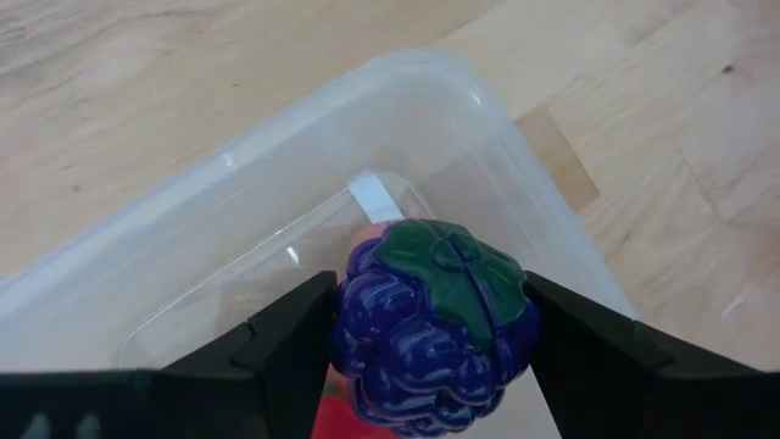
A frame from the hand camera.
Operator: If a depth map placed the open tupperware at the distance where the purple berry really is, would the mapped distance for the open tupperware be too high or too low? Return JSON.
Robot: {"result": "too low"}
Operator: If the open tupperware is ranked as less distant from the camera than the purple berry, is that ranking correct or wrong? Return JSON.
Robot: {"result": "wrong"}
Operator: Looking at this photo's reflection in a mirror, which side of the picture is the open tupperware on, left or right? Return JSON.
Robot: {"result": "right"}
Operator: Suppose the open tupperware stays put and the purple berry is blown away from it. Would the purple berry drift to the right in the photo? Return JSON.
Robot: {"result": "yes"}
